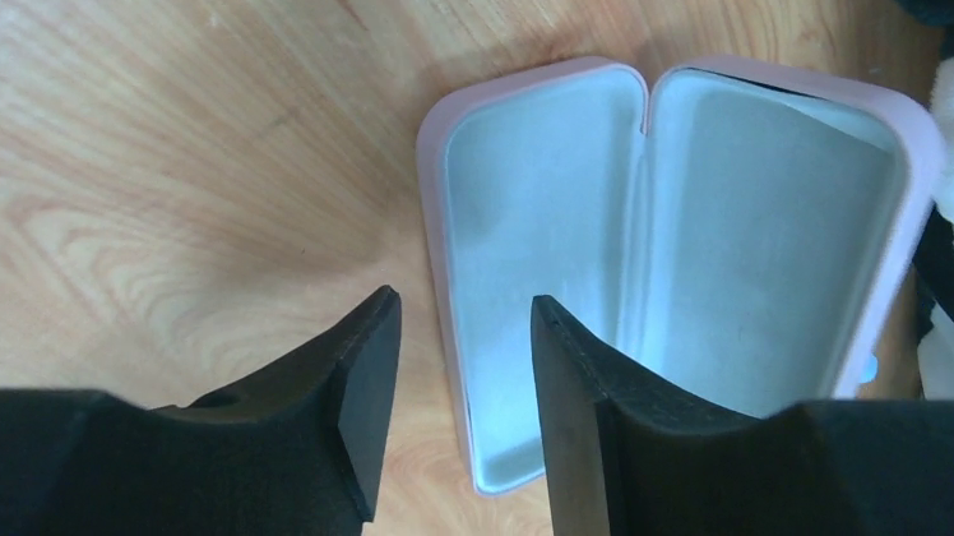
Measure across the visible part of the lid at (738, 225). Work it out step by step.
Actual span ≈ 12.4 cm
Opposite edges: (437, 301), (937, 176)
Span in pixels = √((937 − 437)² + (301 − 176)²) = 515 px
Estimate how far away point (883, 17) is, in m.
0.21
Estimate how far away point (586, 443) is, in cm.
8.3
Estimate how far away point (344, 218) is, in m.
0.15
